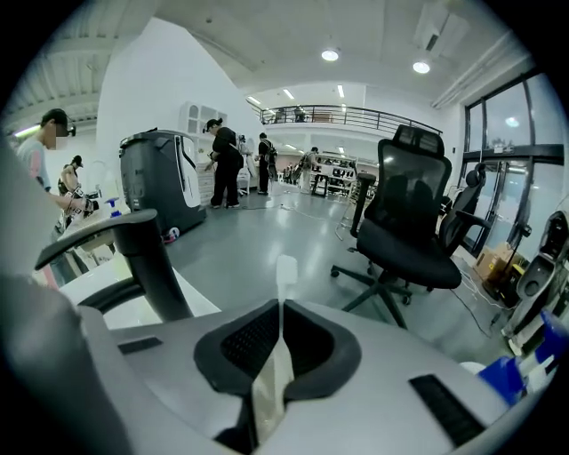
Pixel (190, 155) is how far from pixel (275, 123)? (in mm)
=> approximately 5048 millimetres
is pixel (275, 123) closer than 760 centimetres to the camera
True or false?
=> true
